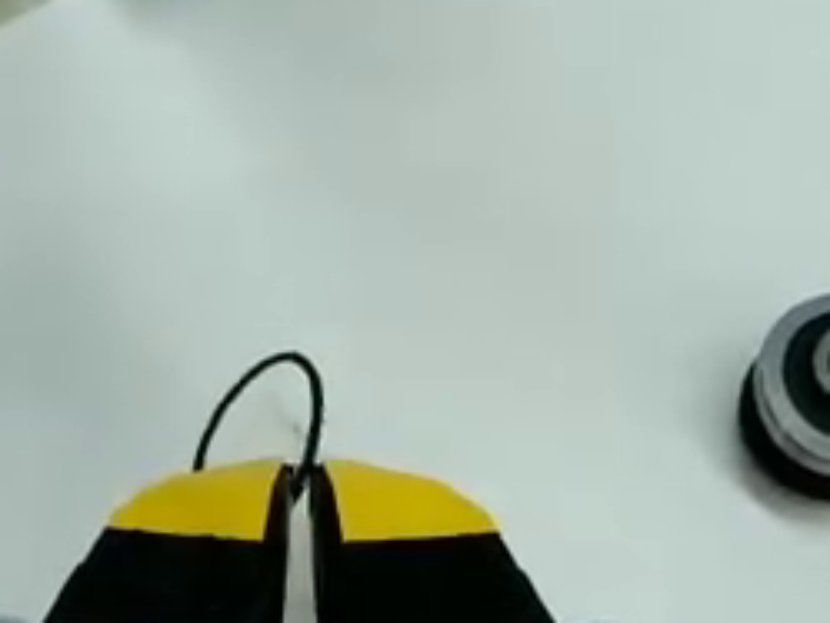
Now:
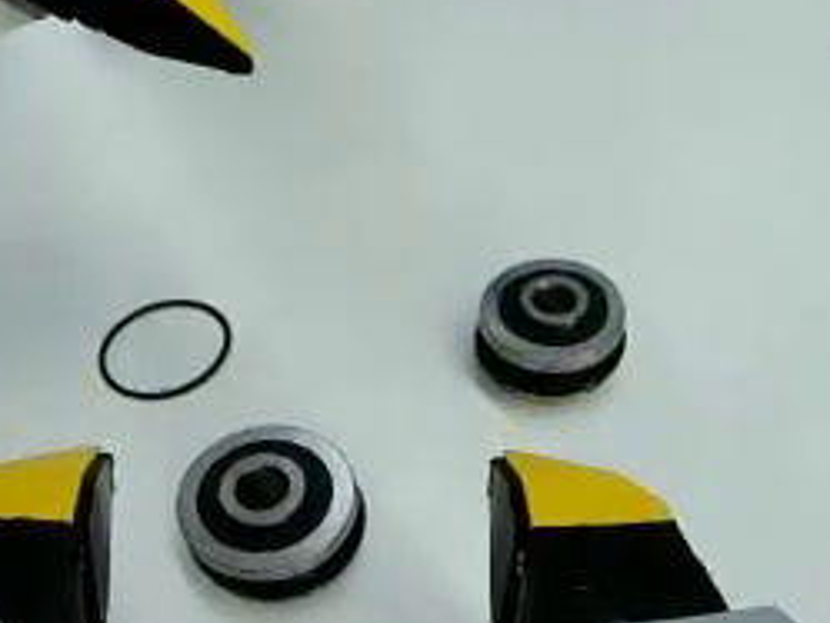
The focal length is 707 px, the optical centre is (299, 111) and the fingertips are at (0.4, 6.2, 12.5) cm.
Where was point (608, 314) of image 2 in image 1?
out of view
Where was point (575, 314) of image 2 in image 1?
out of view
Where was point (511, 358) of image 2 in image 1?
[793, 451]
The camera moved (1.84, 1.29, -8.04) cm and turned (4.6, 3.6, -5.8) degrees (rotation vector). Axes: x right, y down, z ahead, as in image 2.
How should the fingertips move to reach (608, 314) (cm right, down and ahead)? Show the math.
Same point in image 1: out of view, so can't triangulate
Depth by eye ≈ 17.4 cm
Right of the camera ≈ 8.4 cm
Down from the camera ≈ 5.6 cm
Offset = (right, down, depth) - fingertips = (8.4, 5.6, 17.4) - (0.4, 6.2, 12.5) = (8.0, -0.6, 4.9) cm
Between the fingers? no
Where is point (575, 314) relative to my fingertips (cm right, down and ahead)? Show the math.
Same point in image 1: out of view, so can't triangulate
Depth by eye ≈ 17.4 cm
Right of the camera ≈ 7.4 cm
Down from the camera ≈ 5.5 cm
Offset = (right, down, depth) - fingertips = (7.4, 5.5, 17.4) - (0.4, 6.2, 12.5) = (7.0, -0.7, 4.9) cm
Between the fingers? no
